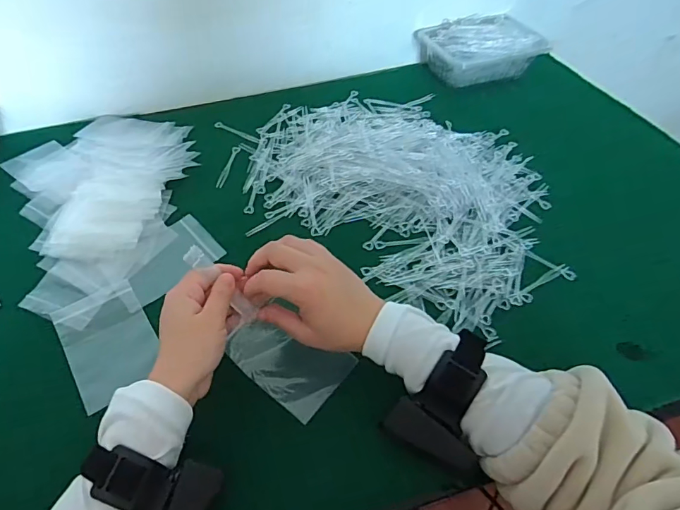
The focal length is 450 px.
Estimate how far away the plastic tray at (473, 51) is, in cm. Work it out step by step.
Opposite edges: (421, 61), (546, 39)
True size ≈ 21.0 cm
Size in the image = √((546 - 421)² + (61 - 39)²) = 127 px
Depth = focal length × true size / size in the image = 450 × 21.0 / 127 = 74.4 cm
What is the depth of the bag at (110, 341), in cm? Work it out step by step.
Opposite edges: (66, 305), (106, 406)
True size ≈ 10.7 cm
Size in the image = √((106 - 66)² + (406 - 305)²) = 109 px
Depth = focal length × true size / size in the image = 450 × 10.7 / 109 = 44.2 cm
